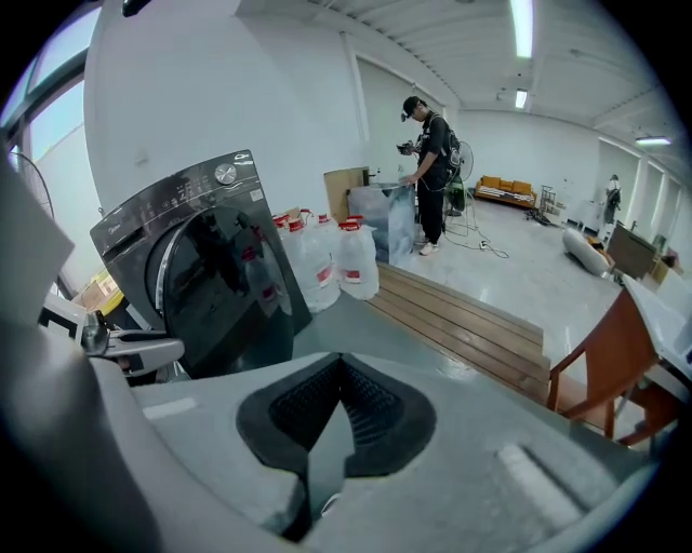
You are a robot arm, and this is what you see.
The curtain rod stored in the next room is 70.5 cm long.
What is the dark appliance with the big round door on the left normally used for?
Washing clothes
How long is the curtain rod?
70.5 cm
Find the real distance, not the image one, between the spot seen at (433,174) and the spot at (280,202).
1.41 m
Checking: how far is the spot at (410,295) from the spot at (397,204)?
0.81 m
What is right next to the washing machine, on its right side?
Clear plastic bottles with red caps
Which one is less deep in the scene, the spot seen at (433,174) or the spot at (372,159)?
The spot seen at (433,174)
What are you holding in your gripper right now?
Nothing
